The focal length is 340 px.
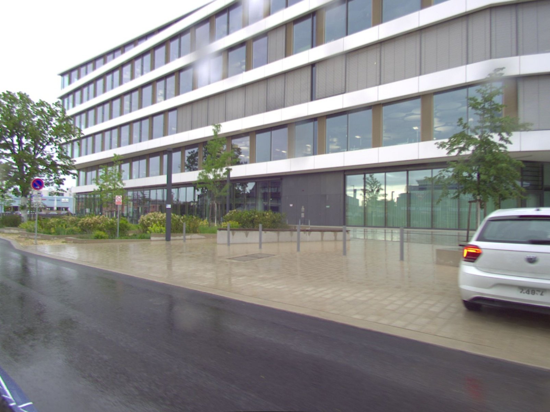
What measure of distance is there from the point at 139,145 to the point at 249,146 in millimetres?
18226

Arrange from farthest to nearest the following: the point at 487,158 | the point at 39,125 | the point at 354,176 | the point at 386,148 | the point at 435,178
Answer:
1. the point at 39,125
2. the point at 354,176
3. the point at 386,148
4. the point at 435,178
5. the point at 487,158

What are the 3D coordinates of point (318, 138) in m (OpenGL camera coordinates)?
(3.50, 5.29, -27.82)

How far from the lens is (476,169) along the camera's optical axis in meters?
15.2

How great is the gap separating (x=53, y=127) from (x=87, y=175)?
24857 millimetres

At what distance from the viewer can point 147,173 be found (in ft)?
149

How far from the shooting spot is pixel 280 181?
31.7 m

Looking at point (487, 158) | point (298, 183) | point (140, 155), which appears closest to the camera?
point (487, 158)

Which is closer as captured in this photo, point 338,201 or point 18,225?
point 338,201

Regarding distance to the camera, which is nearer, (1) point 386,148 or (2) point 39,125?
(1) point 386,148

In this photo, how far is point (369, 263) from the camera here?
9.28m

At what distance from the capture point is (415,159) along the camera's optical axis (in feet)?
73.4

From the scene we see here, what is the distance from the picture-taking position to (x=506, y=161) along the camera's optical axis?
13.3 meters

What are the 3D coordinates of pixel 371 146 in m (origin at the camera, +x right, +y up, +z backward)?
(6.93, 4.16, -24.77)

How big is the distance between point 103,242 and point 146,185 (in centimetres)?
2910

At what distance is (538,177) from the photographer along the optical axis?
76.4 feet

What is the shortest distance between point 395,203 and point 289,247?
1304cm

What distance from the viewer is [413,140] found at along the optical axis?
22640 mm

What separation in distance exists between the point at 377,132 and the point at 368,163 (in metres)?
2.31

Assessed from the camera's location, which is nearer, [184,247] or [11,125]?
[184,247]

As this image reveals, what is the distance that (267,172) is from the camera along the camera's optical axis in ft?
101

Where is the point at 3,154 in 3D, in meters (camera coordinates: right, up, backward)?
(-30.83, 5.69, -38.41)

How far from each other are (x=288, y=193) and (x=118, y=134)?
1190 inches
